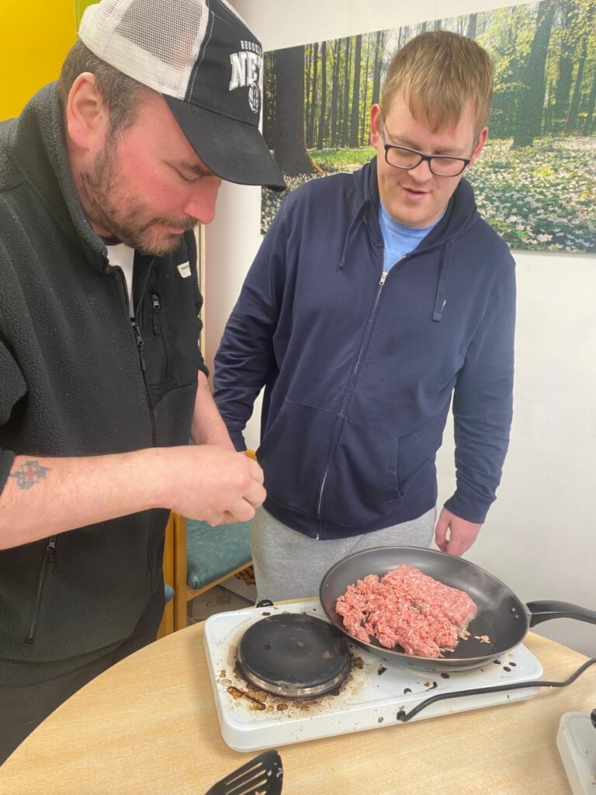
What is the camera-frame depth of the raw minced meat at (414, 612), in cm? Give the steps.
Edges: (336, 600), (468, 635)
Physical span across the line of sight ≈ 23.9 cm
Span in pixels = √((468 − 336)² + (635 − 600)²) = 137 px
Focal length ≈ 570 px
Depth = focal length × physical span / span in pixels = 570 × 23.9 / 137 = 99.4 cm
